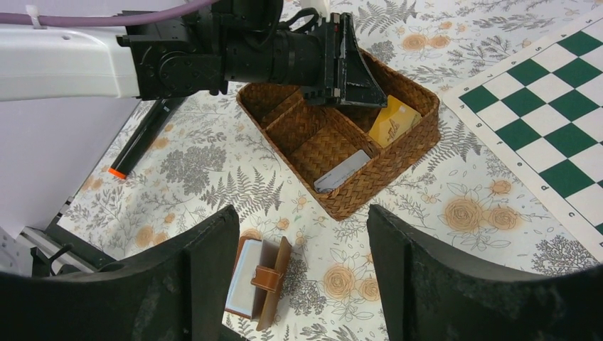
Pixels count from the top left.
If the yellow card located at (398, 117) swapped spots with whatever lies at the centre of the frame, would the centre item head right or left?
A) left
B) right
B) right
Which side of the photo is the yellow card located at (398, 117) not on, left or right?
A) right
B) left
B) left
